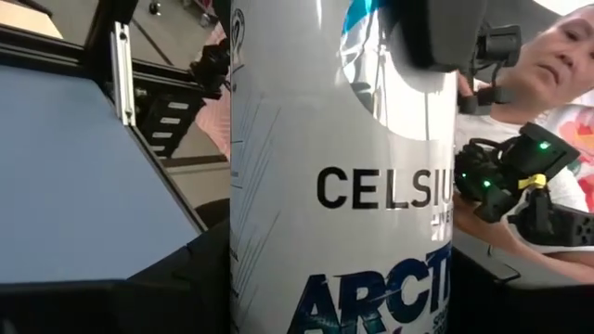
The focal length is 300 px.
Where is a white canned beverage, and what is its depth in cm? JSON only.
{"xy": [343, 115], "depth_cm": 6.1}
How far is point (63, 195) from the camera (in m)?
0.34
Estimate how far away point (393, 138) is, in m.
0.06
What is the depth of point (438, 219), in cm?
6.7
